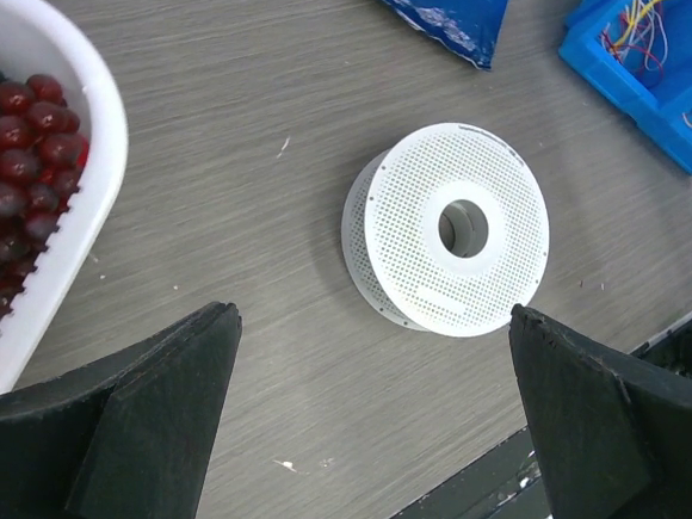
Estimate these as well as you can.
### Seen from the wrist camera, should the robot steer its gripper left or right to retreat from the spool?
left

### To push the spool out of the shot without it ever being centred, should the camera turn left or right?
left

